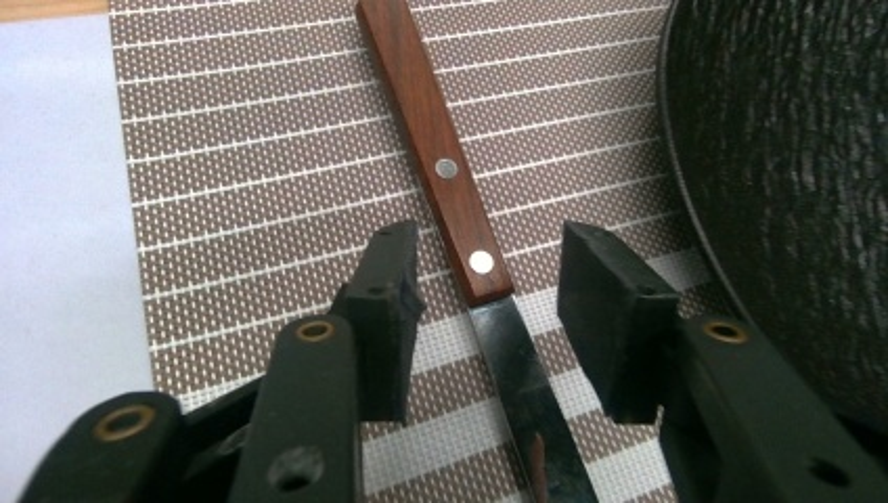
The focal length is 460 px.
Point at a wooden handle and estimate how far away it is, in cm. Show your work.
Location: (390, 30)
Opposite edges: (413, 155), (456, 139)
Span in pixels = sqrt((456 - 413)**2 + (155 - 139)**2) = 46 px
Real span ~ 1.3 cm
Depth = focal length * real span / span in pixels = 460 * 1.3 / 46 = 13.0 cm
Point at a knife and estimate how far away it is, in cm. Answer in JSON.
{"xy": [553, 466], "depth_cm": 10.8}
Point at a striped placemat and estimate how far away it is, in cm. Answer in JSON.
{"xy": [269, 170], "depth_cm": 12.5}
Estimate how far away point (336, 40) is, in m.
0.14
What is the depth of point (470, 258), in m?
0.12
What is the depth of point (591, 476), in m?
0.11
